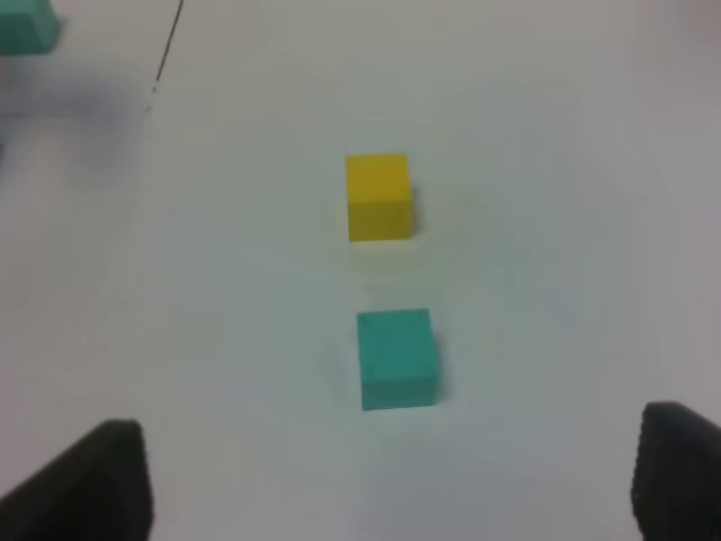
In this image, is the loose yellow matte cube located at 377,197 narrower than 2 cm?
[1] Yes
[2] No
2
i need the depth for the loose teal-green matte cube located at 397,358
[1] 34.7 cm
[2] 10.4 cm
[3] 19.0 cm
1
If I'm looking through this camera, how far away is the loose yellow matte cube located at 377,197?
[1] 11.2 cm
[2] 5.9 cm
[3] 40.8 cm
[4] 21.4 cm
3
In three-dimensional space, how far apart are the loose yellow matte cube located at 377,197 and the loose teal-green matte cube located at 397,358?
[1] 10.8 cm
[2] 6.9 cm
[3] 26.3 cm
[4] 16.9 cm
1
